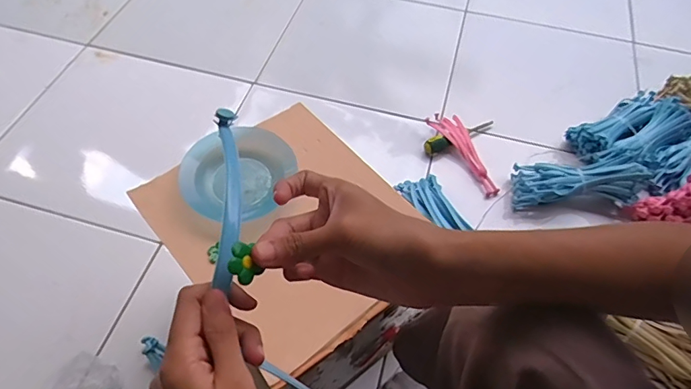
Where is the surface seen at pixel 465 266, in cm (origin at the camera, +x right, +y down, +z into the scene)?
(6.7, 4.0, 26.0)

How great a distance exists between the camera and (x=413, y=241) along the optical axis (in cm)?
25.7

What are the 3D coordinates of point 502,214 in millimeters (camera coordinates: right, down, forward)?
(276, 35, 826)

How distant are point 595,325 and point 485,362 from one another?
0.243ft

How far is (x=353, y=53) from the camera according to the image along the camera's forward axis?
1.436 m

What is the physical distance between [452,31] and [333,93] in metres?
0.530

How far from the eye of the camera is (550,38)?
108.2 centimetres

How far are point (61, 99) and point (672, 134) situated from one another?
3.805 ft

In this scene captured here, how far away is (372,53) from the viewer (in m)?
1.409

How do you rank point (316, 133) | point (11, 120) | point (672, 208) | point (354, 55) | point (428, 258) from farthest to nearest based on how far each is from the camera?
point (354, 55)
point (11, 120)
point (672, 208)
point (316, 133)
point (428, 258)

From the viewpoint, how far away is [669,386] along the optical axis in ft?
2.107

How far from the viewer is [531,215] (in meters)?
0.811

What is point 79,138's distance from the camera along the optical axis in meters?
0.952

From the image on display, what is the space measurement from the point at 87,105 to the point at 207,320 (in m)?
0.868

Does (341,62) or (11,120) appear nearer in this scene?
(11,120)

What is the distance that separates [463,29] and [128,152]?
32.75 inches

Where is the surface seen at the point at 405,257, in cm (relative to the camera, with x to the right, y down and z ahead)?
(3.3, 3.5, 25.8)

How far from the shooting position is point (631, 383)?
303 mm

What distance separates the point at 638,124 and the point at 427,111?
75.6 centimetres

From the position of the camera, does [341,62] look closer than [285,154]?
No

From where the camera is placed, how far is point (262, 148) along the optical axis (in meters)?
0.553

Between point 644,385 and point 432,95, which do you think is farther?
point 432,95

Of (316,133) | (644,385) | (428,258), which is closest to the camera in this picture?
(428,258)
